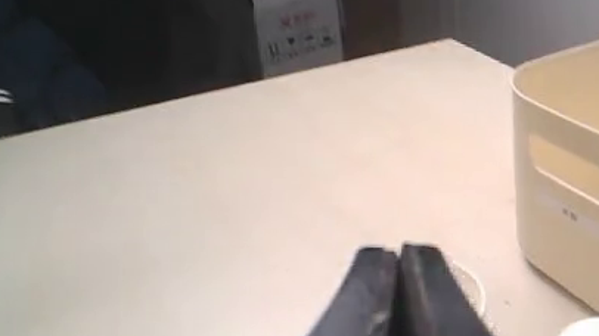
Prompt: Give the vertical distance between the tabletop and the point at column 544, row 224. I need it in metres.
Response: 0.049 meters

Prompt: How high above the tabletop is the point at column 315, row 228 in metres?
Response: 0.000 meters

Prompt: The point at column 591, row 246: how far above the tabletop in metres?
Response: 0.057 meters

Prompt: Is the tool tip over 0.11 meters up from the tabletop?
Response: yes

